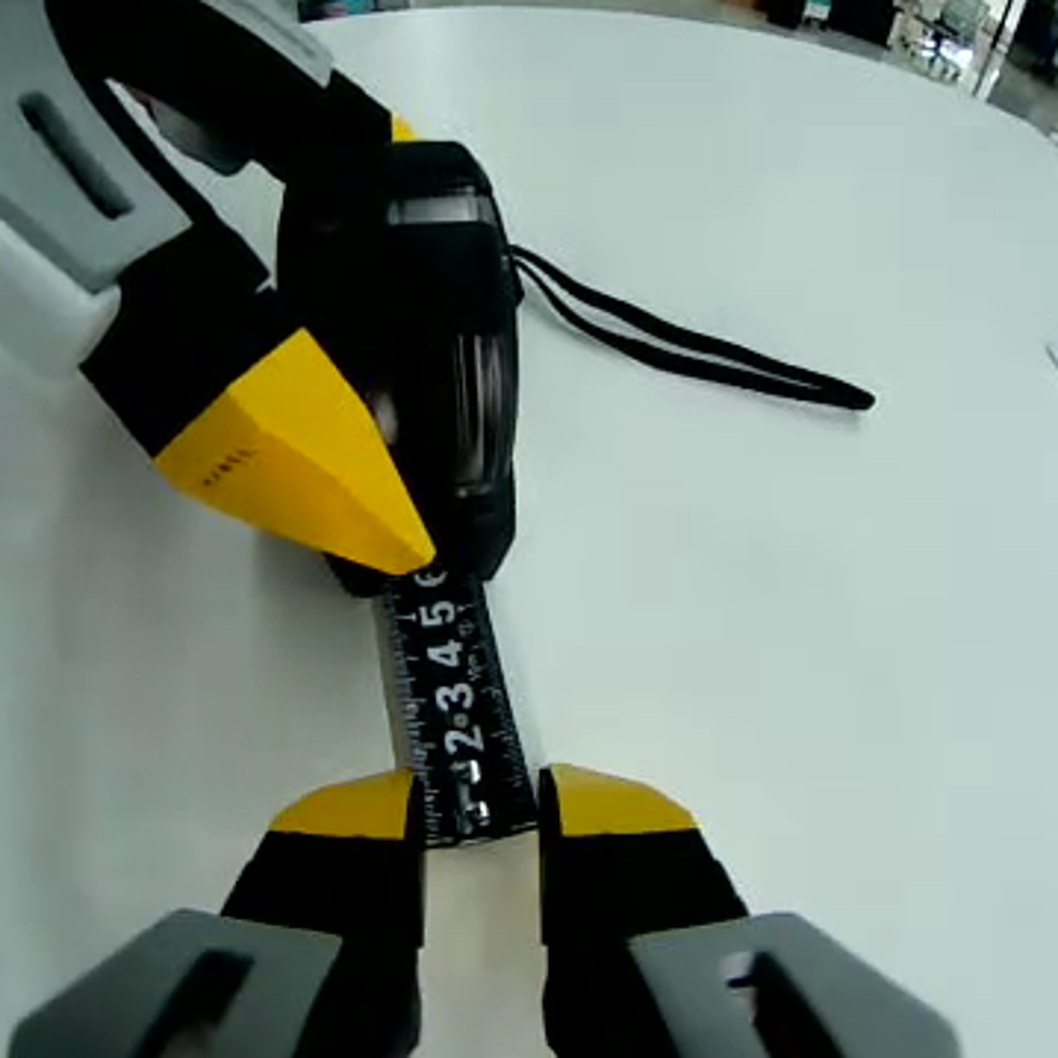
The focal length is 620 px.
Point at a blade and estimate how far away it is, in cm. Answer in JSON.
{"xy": [440, 682], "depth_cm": 12.1}
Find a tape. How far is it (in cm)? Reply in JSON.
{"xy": [419, 307], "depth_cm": 10.6}
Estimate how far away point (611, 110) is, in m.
0.30
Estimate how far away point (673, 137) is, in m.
0.29
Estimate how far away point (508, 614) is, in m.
0.15
